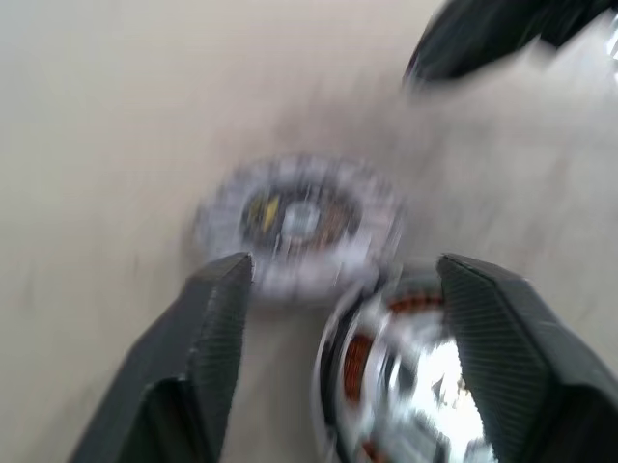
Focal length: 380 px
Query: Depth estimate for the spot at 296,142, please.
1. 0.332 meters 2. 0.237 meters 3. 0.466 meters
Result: 2. 0.237 meters
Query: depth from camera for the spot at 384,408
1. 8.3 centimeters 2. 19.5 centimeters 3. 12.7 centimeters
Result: 3. 12.7 centimeters
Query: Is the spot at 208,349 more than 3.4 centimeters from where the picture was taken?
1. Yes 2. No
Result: 1. Yes
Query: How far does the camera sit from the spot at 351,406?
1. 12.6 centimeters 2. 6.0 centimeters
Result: 1. 12.6 centimeters
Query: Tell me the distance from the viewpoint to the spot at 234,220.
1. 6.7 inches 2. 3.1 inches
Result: 1. 6.7 inches
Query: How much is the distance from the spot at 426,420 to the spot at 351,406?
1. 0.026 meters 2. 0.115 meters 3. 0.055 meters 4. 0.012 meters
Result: 1. 0.026 meters
